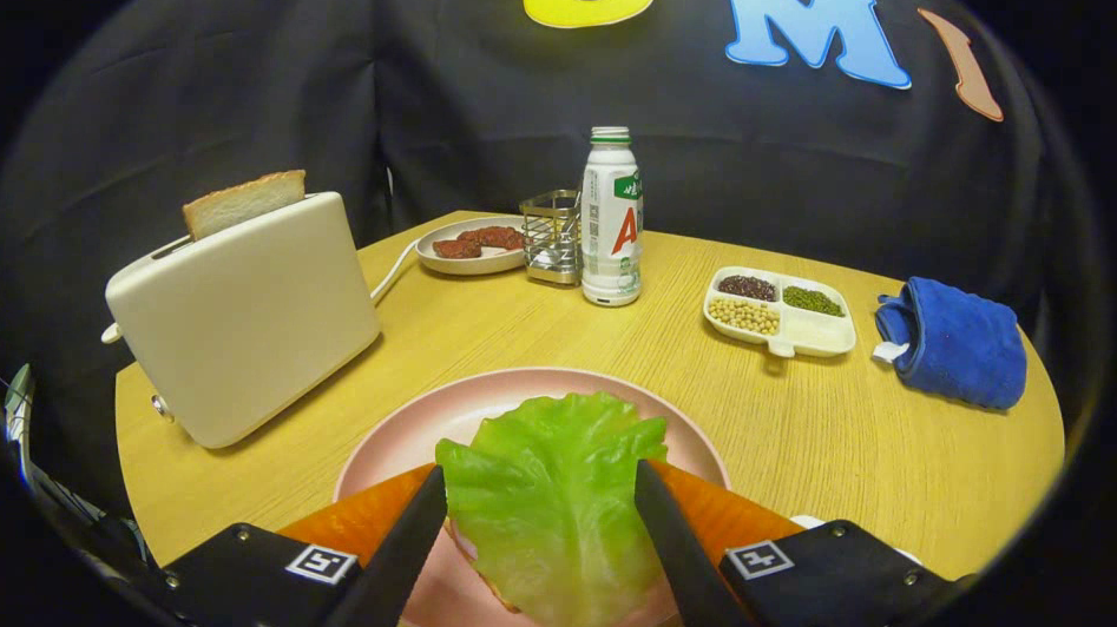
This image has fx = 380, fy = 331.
Q1. Let me check the distance from the metal holder at (552, 236) to the cream toaster at (251, 321). Answer in a sentence.
A1. The actual distance between the metal holder and the cream toaster is close to 32.0 cm.

Q2. Let me check the distance from the pink plate at (394, 443) to the green lettuce leaf at (552, 497). Answer in a sentence.
A2. The actual distance between the pink plate and the green lettuce leaf is close to 11.9 cm.

Q3. Jaw opening for the white bottle? Answer in a sentence.
A3. The breadth of the white bottle is about 6.0 cm.

Q4. Work out how far the metal holder is from the camera's viewpoint. Answer in a sentence.
A4. The camera depth at the metal holder is 42.1 cm.

Q5. So which is further, the green lettuce leaf or the pink plate? Answer in a sentence.
A5. Of the green lettuce leaf and the pink plate, the camera is farther from the pink plate.

